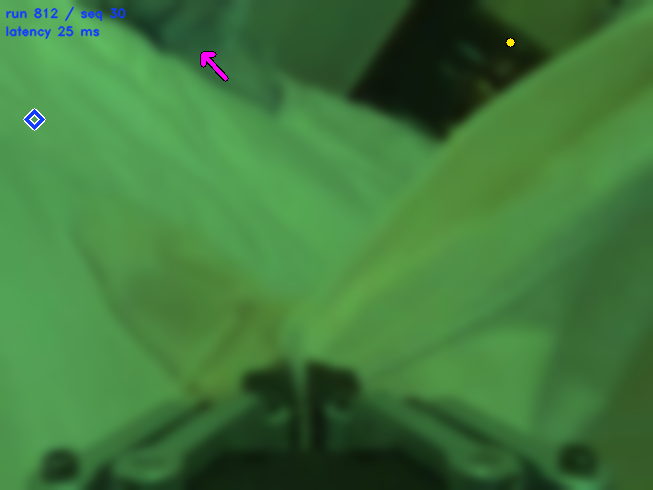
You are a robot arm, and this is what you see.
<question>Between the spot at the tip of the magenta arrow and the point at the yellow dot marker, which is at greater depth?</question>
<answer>the point at the yellow dot marker</answer>
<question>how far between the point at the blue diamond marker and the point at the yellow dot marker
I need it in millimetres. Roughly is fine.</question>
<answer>~2441 millimetres</answer>
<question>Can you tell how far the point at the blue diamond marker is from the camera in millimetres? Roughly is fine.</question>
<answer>~543 millimetres</answer>
